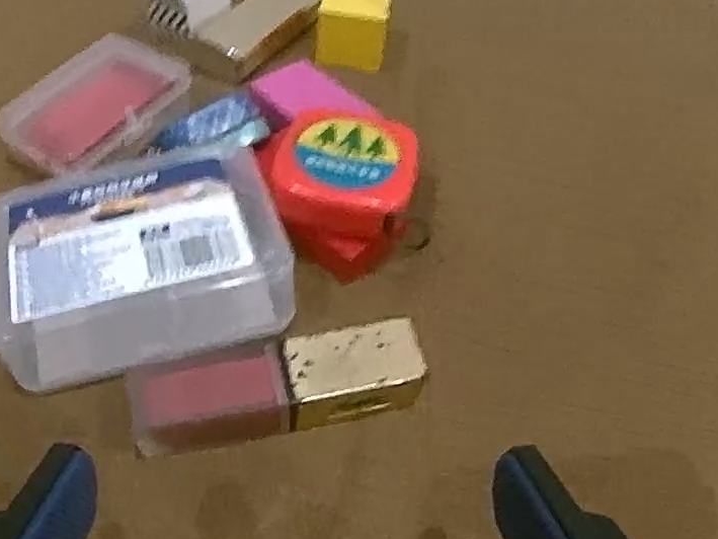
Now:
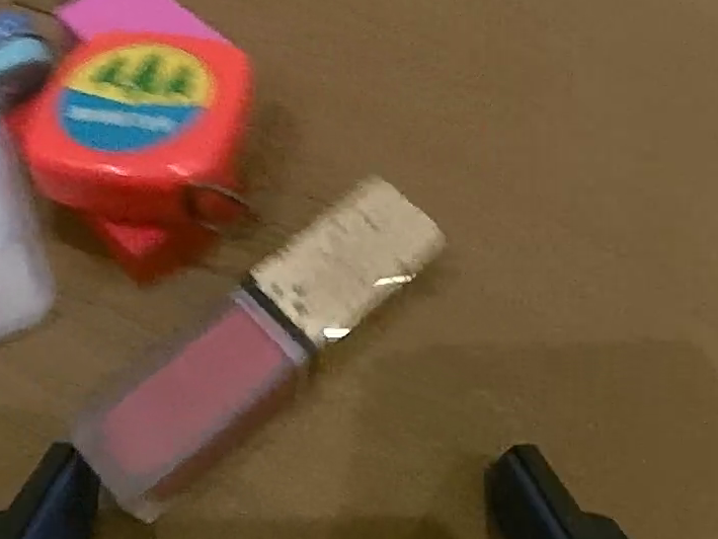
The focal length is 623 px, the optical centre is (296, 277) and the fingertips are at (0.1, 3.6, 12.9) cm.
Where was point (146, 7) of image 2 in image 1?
[323, 89]
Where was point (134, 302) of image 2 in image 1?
[336, 293]
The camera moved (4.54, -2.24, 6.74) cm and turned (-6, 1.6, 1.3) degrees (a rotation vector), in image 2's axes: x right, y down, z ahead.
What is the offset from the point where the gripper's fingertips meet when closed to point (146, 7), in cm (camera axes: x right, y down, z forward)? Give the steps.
Same point in image 1: (323, 89)
Lens distortion: too large to triangulate
Depth: about 16.4 cm
Right of the camera: about -4.3 cm
Down from the camera: about -7.8 cm
From the fingertips = (right, down, depth) - fingertips = (-4.3, -7.8, 16.4) - (0.1, 3.6, 12.9) = (-4.4, -11.4, 3.5) cm
Would closing now pinch that exact spot? no
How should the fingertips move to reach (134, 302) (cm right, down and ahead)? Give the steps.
Same point in image 1: (336, 293)
Lens distortion: small
With the camera's turn undone = (336, 293) rotated by (6, -1.6, -1.3) degrees = (318, 227)
Disparity in x = 318 - 134 = 184 px
Pixels from centre = 318 - 296 = 22 px
Depth = (focal length * move right - pixels from centre * move ahead) / disparity = (623 * 4.54 - 22 * 6.74) / 184 = (2828.42 - 148.28) / 184 = 2680.14 / 184 = 14.6 cm
Right of the camera = (x - centre x) * depth / focal length = (134 - 296) * 14.6 / 623 = -3.8 cm
Down from the camera = (y - centre y) * depth / focal length = (302 - 277) * 14.6 / 623 = 0.6 cm
From the fingertips = (right, down, depth) - fingertips = (-3.8, 0.6, 14.6) - (0.1, 3.6, 12.9) = (-3.9, -3.0, 1.7) cm
Would closing now pinch that exact spot? no
